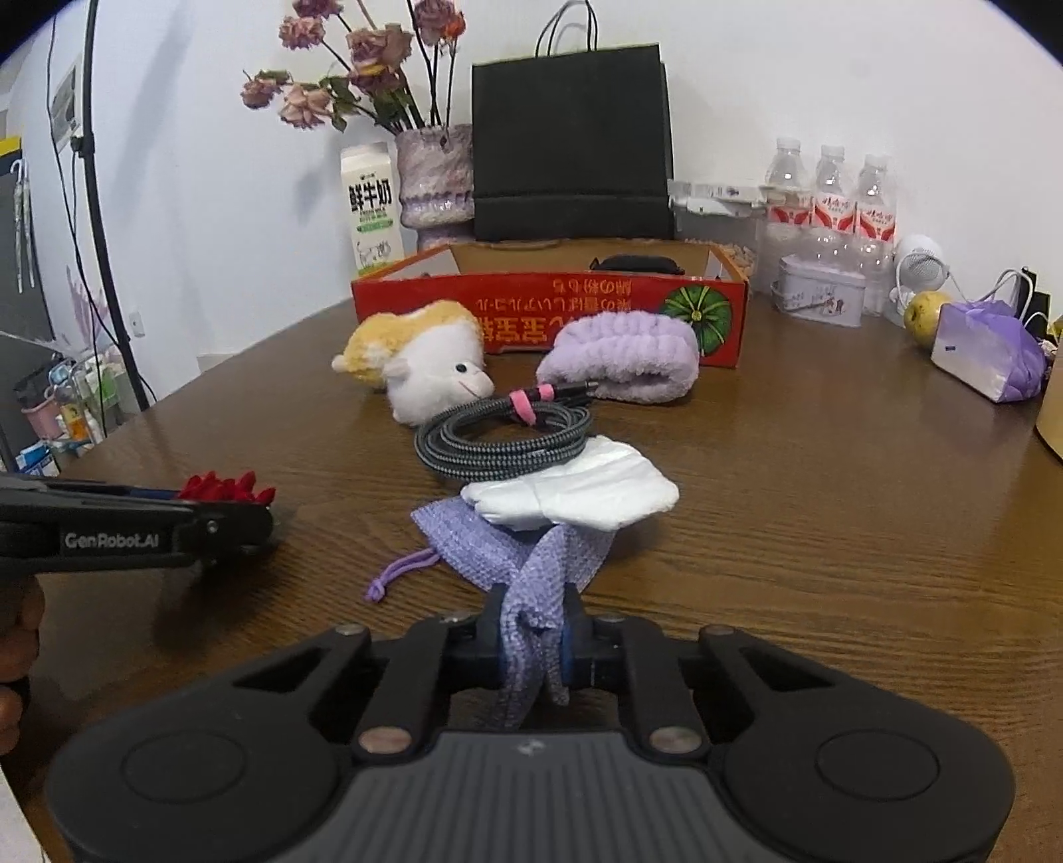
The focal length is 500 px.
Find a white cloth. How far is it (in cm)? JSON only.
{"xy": [610, 486], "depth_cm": 16.7}
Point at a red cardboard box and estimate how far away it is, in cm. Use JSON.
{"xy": [522, 289], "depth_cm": 35.8}
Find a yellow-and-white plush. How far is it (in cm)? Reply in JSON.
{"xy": [426, 354], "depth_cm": 28.2}
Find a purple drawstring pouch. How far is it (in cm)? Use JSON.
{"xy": [537, 564], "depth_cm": 12.9}
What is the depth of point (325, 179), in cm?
73.9
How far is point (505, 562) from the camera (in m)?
0.162
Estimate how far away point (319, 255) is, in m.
0.836
